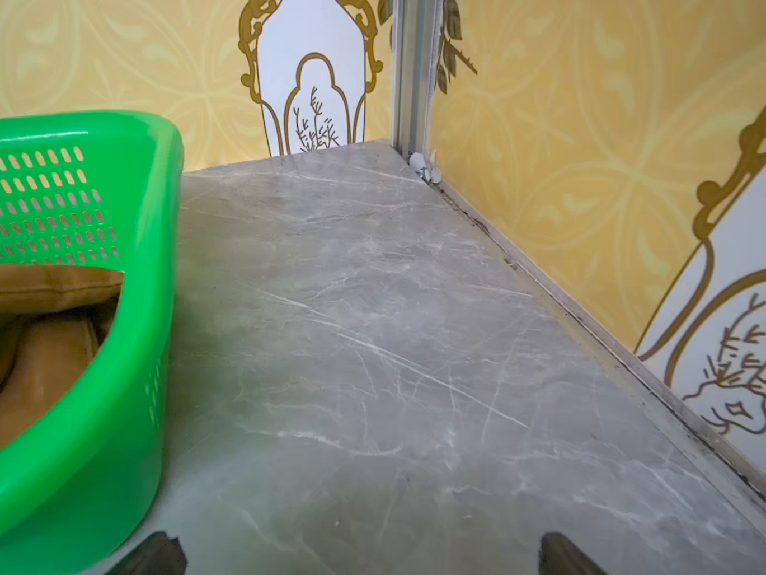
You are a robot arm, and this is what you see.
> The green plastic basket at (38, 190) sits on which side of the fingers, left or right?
left
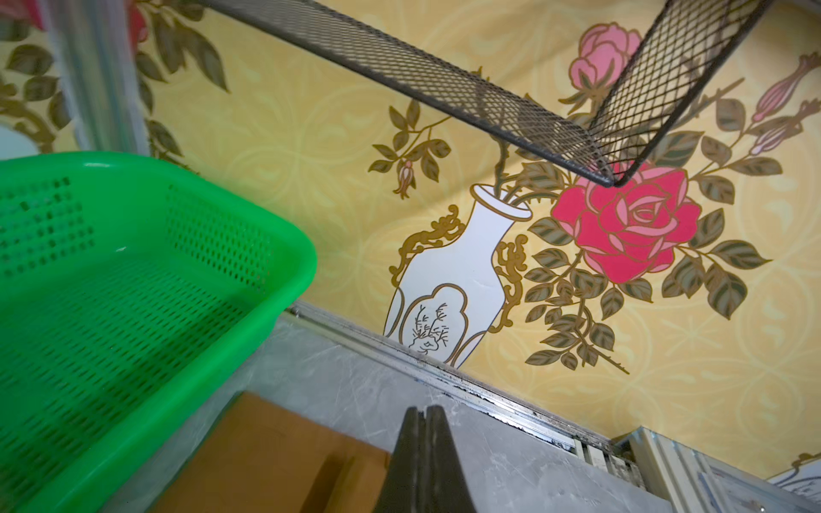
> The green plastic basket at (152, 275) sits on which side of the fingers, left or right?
left
